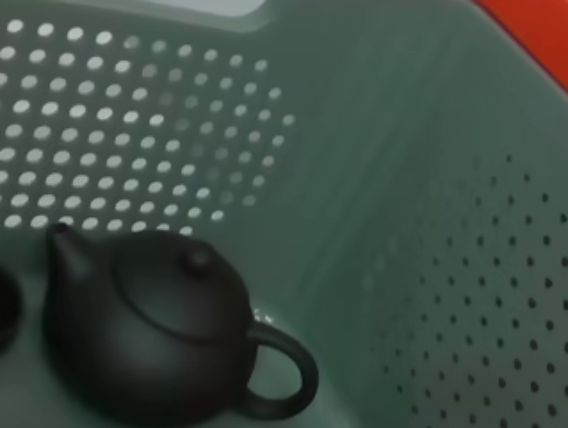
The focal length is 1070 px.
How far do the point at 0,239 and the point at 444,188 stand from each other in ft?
0.525

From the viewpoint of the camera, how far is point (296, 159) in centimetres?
41.3

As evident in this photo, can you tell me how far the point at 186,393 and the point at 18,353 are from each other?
64 millimetres

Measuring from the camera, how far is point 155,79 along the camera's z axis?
363mm

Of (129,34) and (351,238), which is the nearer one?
(129,34)

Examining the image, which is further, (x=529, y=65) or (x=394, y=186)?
(x=394, y=186)

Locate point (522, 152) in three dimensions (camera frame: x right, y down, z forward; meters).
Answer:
(0.079, -0.020, 0.358)

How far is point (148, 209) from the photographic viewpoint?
0.404 meters

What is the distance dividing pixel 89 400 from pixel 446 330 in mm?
130

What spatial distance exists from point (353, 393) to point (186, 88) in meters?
0.146

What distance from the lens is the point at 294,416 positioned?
0.428 m

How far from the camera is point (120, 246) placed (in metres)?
0.389

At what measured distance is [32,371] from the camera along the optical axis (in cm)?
38.8

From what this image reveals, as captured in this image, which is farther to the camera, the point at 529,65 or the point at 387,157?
the point at 387,157

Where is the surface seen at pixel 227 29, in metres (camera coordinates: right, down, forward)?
(-0.019, -0.062, 0.362)

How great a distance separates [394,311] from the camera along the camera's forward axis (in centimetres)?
41.5

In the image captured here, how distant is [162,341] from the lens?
0.370 m

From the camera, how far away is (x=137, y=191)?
0.395 m

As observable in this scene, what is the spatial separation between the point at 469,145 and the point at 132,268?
12.6cm

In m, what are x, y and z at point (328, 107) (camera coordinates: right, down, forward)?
(0.016, -0.039, 0.397)
